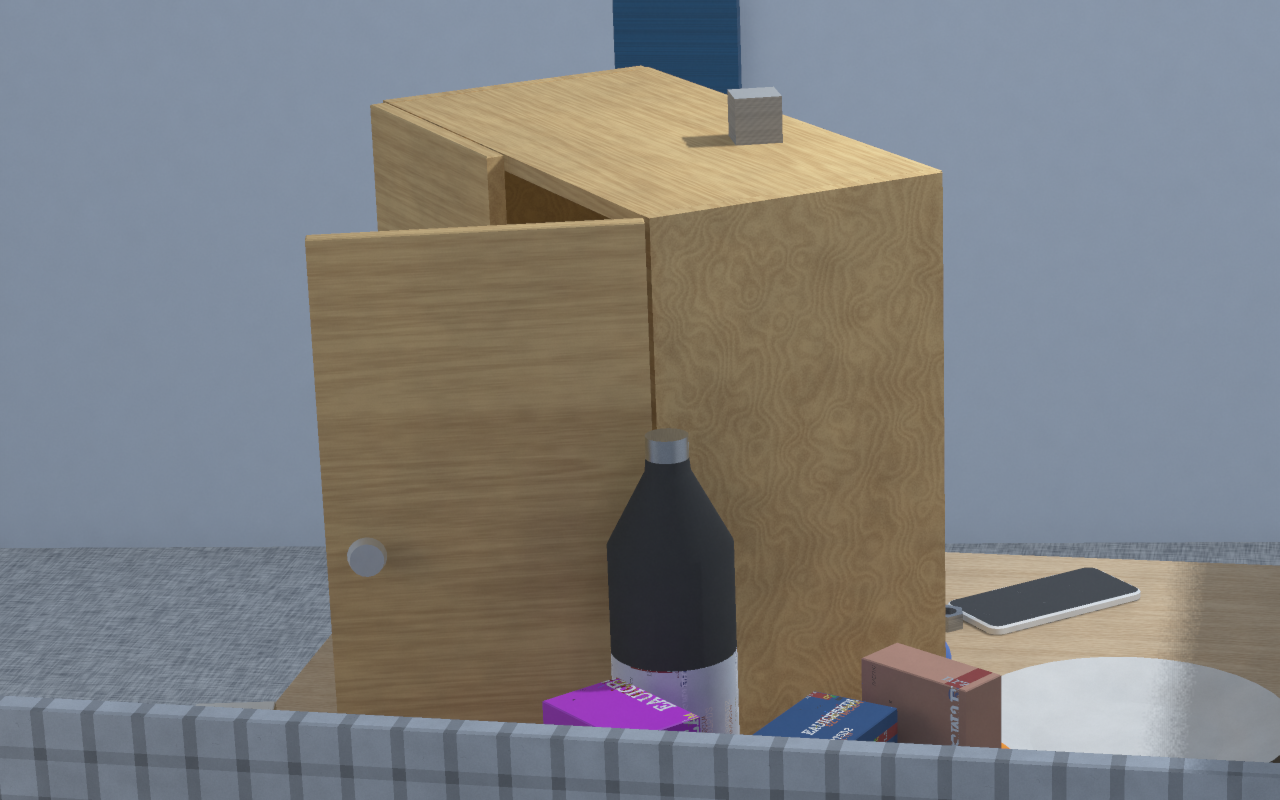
In the real world, how long is the bottle located at x=675, y=590?
a: 1.6 ft
b: 0.6 ft
c: 1.0 ft
d: 2.7 ft
-> b
Work out how far the plate located at x=1139, y=710 is from the phone located at x=1045, y=600.
a: 0.8 ft
b: 0.5 ft
-> a
Can the hand, opened 0.21 ft, get around the block located at x=755, y=116?
a: No
b: Yes
-> b
